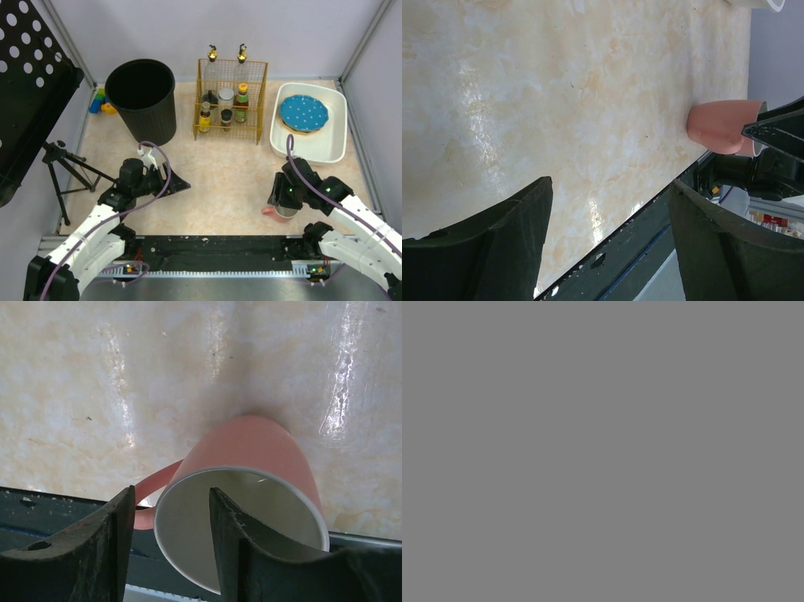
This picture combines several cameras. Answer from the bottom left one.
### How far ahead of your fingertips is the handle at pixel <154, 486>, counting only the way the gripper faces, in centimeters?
1.8 centimeters

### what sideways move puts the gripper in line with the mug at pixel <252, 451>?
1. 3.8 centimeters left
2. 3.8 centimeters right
2

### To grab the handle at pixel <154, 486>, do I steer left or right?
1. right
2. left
2

